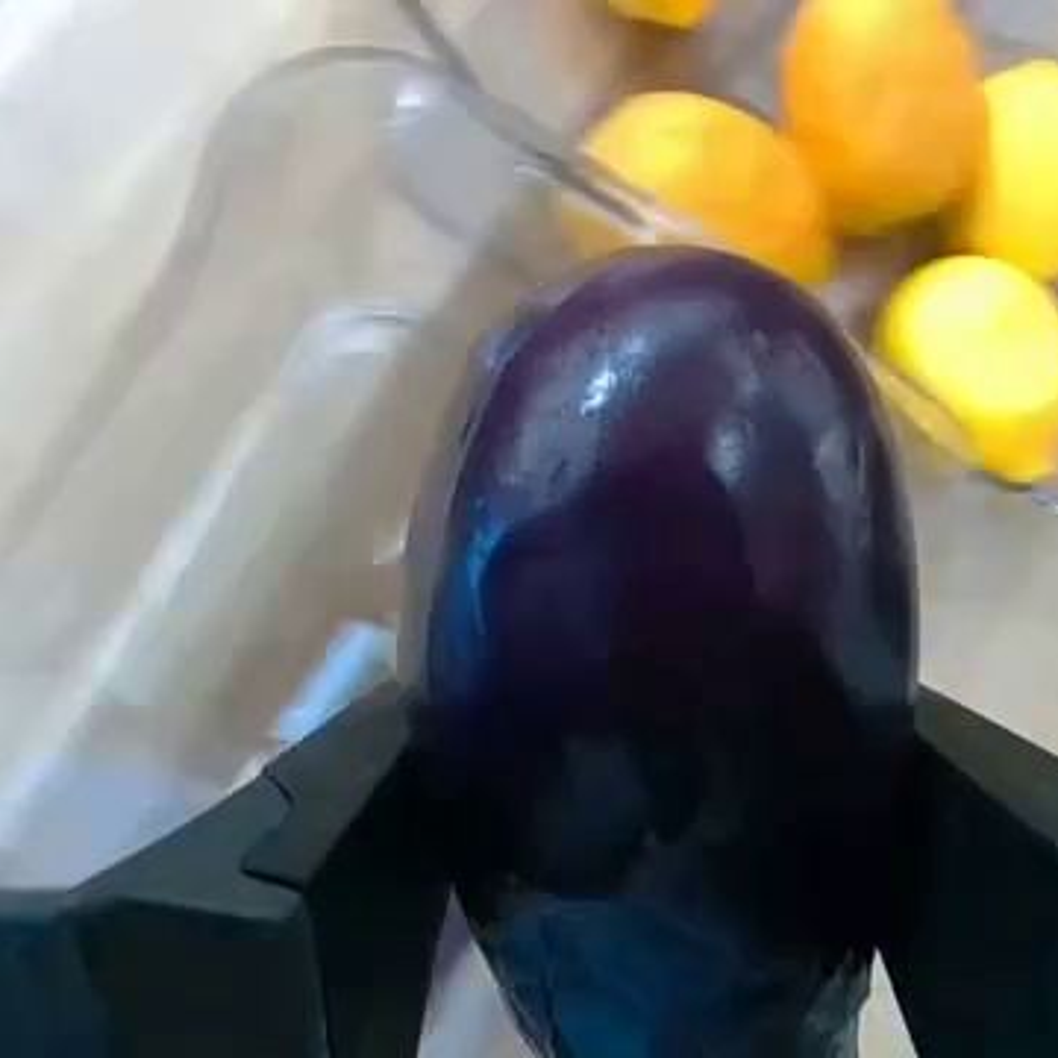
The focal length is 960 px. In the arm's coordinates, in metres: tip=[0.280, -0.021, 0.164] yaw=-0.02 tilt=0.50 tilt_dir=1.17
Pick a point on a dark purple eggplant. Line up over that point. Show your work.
Dark purple eggplant: at (665, 592)
Spot straight below the gripper: (655, 703)
Offset right in the image ≈ -0.010 m
Offset up in the image ≈ 0.010 m
Image right, in the arm's axes = (cos(yaw), sin(yaw)) = (cos(-0.02), sin(-0.02)) = (1.000, -0.020)
Image up, in the arm's axes = (-sin(yaw), cos(yaw)) = (0.020, 1.000)
Move = offset right × image right + offset up × image up = -0.010 × (1.000, -0.020) + 0.010 × (0.020, 1.000) = (-0.010, 0.010) m
Goal = tip + move = (0.280, -0.021) + (-0.010, 0.010) = (0.270, -0.011) m
Length of the move = √((-0.010)² + 0.010²) = 0.014 m
Lined up already (within 0.02 m)? 0.014 < 0.02, so yes
